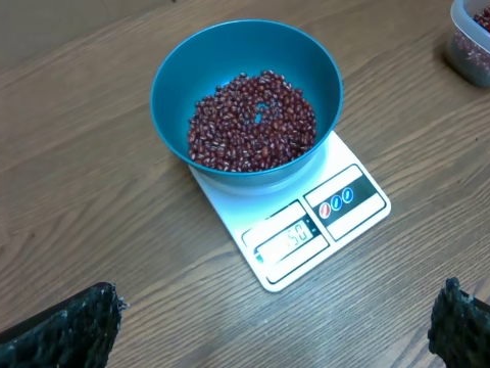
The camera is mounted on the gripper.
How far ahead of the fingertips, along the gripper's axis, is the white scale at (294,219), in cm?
Close to 20.8 centimetres.
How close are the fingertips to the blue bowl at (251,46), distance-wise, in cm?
Around 30.4 centimetres, I'd say.
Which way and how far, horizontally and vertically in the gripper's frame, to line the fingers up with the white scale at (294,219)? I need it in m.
You'd move 0.014 metres to the right and 0.102 metres down.
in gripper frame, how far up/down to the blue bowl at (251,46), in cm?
The up/down offset of the blue bowl at (251,46) from the tool axis, in the end effector's frame, is 5.0 centimetres up.
